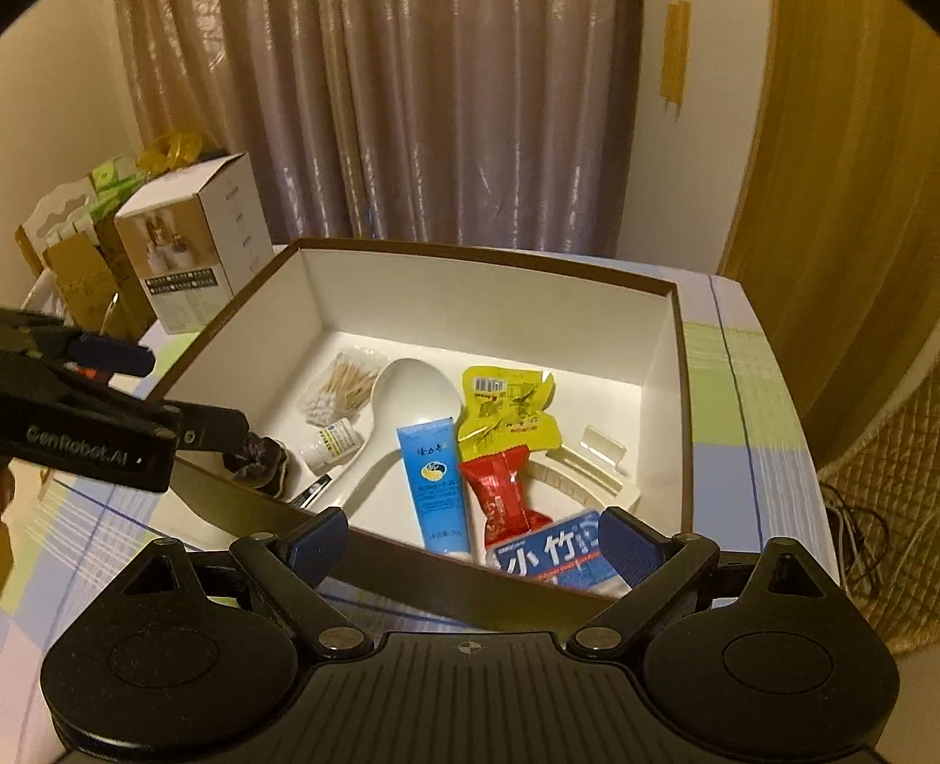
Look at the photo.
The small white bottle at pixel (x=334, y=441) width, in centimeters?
2.9
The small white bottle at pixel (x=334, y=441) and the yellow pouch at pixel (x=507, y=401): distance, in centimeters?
14.4
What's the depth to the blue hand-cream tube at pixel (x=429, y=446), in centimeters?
33.8
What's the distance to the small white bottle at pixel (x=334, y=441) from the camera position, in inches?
13.2
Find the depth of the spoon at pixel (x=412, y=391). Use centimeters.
36.2
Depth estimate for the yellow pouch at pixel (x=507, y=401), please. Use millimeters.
362
